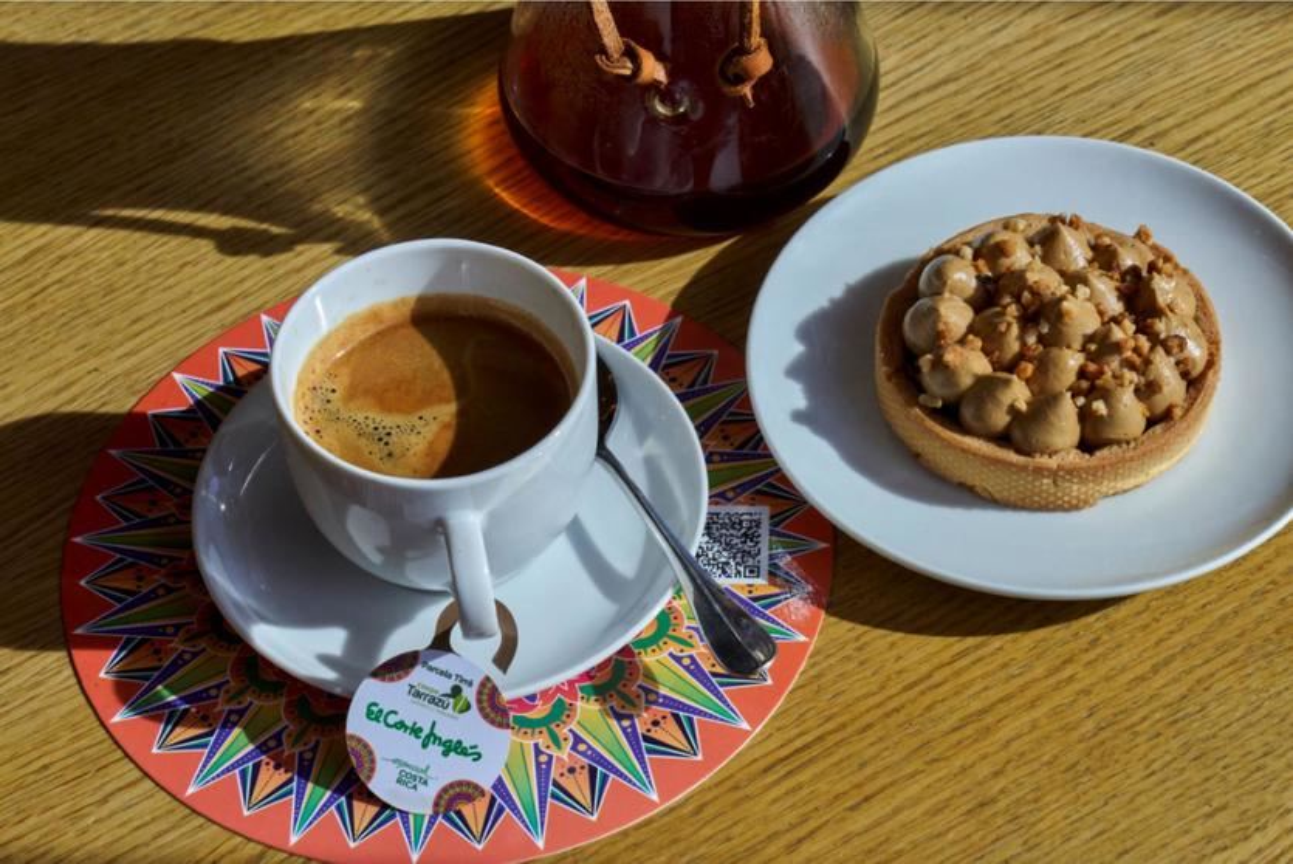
measured distance the white ceramic coffee cup at pixel (446, 507) to the white paper tag at pixel (428, 731) (inches): 2.6
true distance the dessert tart at pixel (1049, 360) to the white saucer at pixel (394, 618) (inches): 8.0
distance camera to the stainless steel teaspoon at pixel (694, 578) (inches): 26.3
the point at (287, 692) ↔ the stainless steel teaspoon at pixel (694, 578) distance (inches): 4.7
